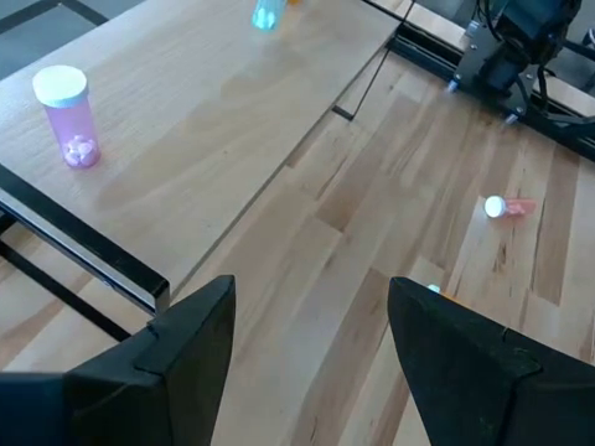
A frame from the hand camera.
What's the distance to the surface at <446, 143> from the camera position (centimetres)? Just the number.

60.1

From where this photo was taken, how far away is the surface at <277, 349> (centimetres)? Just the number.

37.9

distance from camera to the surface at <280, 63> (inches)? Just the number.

14.3

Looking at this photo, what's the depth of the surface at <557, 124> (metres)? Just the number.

0.653

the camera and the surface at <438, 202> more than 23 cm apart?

yep

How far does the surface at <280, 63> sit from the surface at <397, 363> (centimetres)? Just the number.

31.0

